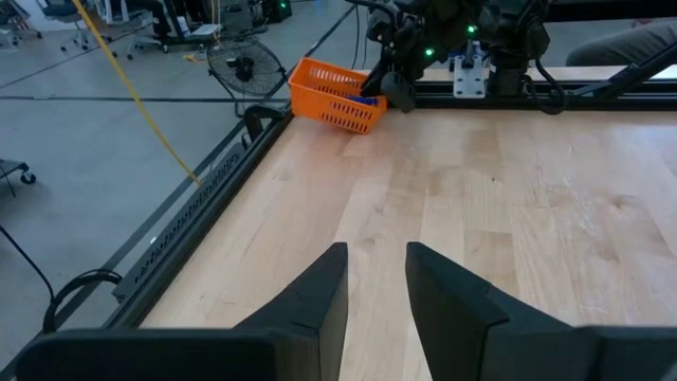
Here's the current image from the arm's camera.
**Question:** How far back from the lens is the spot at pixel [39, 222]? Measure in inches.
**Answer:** ~77.6 in

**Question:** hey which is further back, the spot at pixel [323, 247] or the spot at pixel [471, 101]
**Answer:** the spot at pixel [471, 101]

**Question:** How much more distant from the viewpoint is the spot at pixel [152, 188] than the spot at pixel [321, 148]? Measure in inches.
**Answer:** ~61.4 in

